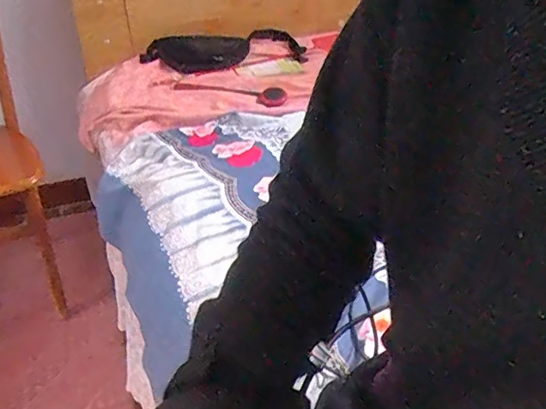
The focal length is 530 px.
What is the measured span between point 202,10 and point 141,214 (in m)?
0.751

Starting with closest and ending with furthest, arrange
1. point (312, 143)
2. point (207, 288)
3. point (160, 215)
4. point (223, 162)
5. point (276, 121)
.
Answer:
point (312, 143) < point (207, 288) < point (160, 215) < point (223, 162) < point (276, 121)

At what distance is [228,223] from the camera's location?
90.4 cm

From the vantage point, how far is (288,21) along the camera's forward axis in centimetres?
157.0

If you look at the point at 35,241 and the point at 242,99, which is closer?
the point at 242,99

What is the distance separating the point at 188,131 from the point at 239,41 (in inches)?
17.77

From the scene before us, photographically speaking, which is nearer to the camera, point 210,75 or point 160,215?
point 160,215

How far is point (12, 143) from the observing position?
1460 millimetres

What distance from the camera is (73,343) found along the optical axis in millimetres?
1340

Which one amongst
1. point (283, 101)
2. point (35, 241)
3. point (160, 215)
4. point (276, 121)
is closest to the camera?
point (160, 215)

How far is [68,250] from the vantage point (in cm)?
149.4

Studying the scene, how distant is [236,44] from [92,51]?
39.4 centimetres

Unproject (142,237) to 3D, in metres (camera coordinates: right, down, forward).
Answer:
(-0.224, 0.057, 0.902)

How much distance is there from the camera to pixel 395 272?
14.21 inches

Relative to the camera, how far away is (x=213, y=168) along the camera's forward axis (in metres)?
1.039

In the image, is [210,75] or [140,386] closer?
[140,386]

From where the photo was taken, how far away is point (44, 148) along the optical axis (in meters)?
1.611

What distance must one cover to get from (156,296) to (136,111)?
610 millimetres

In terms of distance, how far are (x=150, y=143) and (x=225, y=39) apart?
0.506 metres

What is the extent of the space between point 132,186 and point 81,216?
2.387 ft

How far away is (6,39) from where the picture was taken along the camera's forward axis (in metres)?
1.340

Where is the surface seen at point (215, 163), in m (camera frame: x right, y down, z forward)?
(-0.115, -0.081, 1.050)

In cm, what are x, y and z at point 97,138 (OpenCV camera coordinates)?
(-41.5, -15.5, 124.8)
